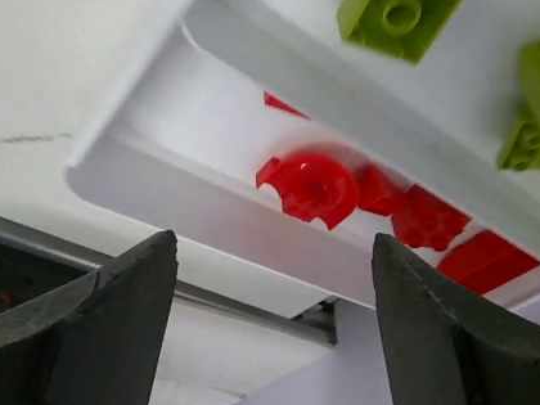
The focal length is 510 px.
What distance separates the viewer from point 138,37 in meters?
0.204

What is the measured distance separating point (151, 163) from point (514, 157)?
172 millimetres

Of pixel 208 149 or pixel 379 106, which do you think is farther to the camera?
pixel 208 149

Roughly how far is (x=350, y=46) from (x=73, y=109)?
128 mm

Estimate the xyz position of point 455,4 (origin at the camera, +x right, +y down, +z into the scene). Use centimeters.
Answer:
(6.2, -6.7, 16.4)

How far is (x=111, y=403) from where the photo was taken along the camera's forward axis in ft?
0.324

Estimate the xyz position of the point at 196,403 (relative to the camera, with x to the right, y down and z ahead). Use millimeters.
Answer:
(-73, 199, 513)

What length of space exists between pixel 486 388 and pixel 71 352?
60mm

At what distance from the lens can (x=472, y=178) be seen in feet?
0.846

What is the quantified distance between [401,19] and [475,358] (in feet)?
0.451

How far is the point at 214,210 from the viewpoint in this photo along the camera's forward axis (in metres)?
0.255

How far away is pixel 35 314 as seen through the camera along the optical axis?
0.289 ft

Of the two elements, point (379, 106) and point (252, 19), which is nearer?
point (252, 19)

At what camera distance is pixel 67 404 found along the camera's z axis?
0.080 metres

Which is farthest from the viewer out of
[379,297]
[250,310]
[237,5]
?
[250,310]

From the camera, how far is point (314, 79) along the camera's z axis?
0.664ft

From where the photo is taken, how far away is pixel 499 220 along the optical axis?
10.00 inches

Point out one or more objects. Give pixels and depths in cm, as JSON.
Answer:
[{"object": "tray", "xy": [157, 183], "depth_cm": 24.3}]
